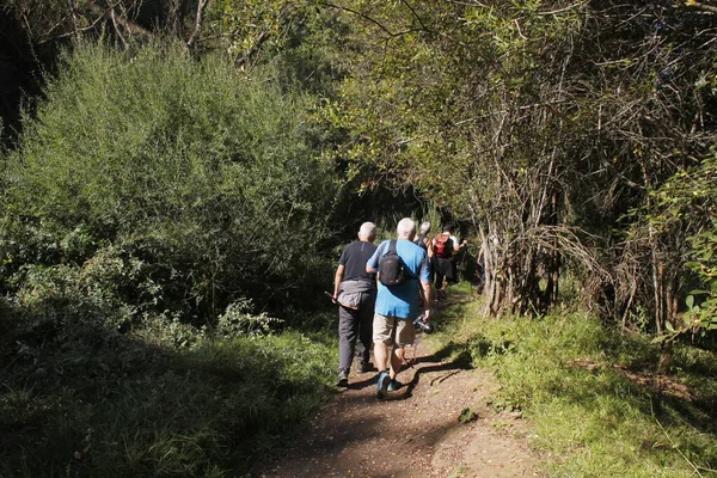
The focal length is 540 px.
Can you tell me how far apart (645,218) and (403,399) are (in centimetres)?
286

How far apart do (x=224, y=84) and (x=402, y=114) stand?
506 cm

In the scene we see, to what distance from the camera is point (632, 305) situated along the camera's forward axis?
6805 millimetres

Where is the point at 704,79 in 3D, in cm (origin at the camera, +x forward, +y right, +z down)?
(467, 301, -139)

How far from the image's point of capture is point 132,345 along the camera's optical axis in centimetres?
581

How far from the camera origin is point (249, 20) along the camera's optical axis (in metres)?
5.10

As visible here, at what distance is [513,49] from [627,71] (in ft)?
5.77

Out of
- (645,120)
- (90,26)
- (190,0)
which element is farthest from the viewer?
(190,0)

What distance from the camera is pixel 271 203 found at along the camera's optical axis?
852cm

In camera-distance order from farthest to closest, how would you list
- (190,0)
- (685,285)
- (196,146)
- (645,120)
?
(190,0) → (196,146) → (685,285) → (645,120)

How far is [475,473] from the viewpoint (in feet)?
12.9

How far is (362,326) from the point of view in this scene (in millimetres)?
6152

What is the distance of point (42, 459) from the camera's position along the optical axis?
3.89m

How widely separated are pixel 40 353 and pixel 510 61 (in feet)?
18.1

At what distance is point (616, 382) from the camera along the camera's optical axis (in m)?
5.19

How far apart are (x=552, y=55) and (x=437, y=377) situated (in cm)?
359

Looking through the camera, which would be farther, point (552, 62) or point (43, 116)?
point (43, 116)

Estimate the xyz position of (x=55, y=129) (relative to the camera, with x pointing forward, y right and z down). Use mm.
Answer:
(8828, -4977, -1796)

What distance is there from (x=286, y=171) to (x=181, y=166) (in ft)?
5.98

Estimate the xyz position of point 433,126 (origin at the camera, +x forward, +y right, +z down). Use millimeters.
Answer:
(5660, 787, -1190)

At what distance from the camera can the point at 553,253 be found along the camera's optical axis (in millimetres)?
6711

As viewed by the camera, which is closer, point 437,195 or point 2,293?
point 2,293

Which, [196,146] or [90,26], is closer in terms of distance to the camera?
[196,146]
